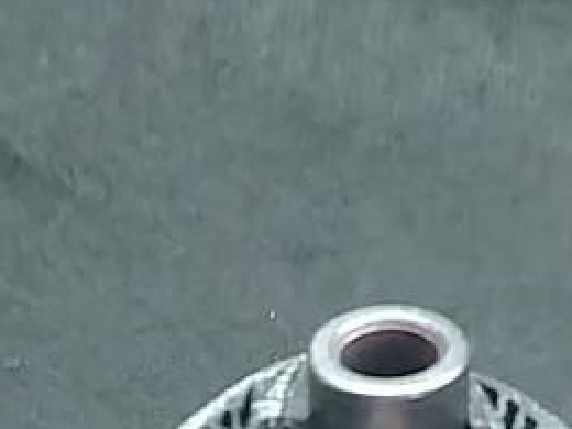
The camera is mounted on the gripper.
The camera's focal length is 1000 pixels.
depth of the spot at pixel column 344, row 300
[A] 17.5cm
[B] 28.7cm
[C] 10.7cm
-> B
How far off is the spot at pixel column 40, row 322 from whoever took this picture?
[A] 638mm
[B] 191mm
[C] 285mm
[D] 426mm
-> C
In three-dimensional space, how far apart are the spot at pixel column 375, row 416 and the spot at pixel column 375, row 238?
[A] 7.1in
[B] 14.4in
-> A
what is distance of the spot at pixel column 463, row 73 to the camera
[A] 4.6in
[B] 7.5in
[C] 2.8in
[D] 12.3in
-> D
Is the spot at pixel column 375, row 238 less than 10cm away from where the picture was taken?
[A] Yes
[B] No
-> B
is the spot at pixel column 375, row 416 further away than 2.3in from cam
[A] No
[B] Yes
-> B
